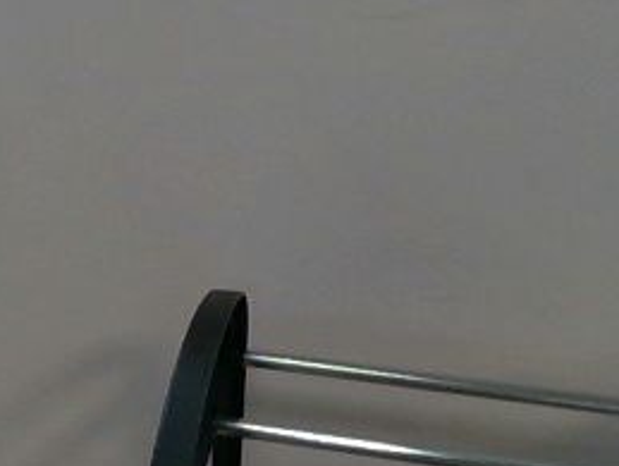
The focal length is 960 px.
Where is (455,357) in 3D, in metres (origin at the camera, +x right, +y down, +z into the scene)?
(0.077, 0.067, 0.522)

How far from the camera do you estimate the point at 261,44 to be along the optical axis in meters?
0.459

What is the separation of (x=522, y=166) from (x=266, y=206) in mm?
125

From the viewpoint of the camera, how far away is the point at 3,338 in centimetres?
55.8

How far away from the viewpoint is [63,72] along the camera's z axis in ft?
1.559

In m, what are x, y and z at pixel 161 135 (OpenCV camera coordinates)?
(-0.075, -0.049, 0.486)

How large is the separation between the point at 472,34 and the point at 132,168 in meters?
0.177

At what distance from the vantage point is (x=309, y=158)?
0.483 meters

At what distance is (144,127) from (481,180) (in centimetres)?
16.8

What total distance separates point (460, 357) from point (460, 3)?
0.185 meters

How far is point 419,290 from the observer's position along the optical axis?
20.03 inches

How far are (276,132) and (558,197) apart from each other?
0.139 meters

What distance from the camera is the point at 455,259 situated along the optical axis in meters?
0.500

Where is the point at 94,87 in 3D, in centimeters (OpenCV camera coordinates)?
(-10.8, -7.2, 47.7)

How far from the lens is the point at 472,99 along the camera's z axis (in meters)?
0.463

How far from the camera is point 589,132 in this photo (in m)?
0.466

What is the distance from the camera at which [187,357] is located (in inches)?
16.28
